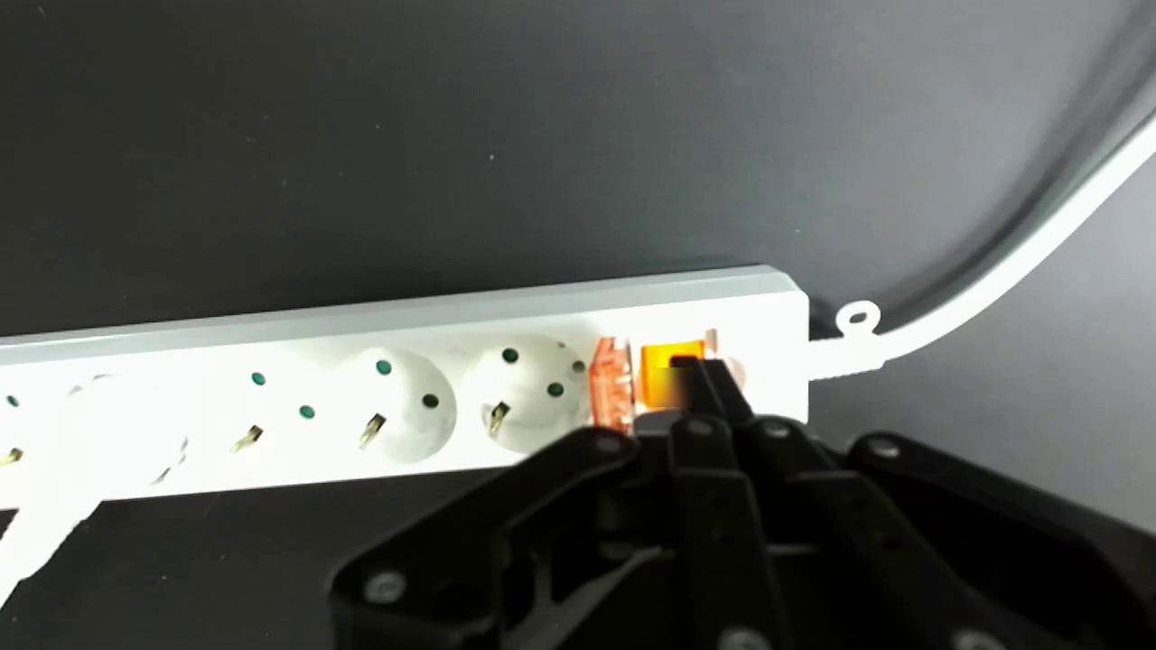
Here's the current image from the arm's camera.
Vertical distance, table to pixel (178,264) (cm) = 0
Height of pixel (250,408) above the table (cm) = 3
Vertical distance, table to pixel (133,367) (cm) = 3
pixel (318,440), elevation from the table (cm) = 3
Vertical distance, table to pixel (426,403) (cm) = 3
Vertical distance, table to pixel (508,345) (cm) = 4
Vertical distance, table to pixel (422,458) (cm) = 3
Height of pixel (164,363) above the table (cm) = 3
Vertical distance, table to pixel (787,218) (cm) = 0
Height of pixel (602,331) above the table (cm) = 4
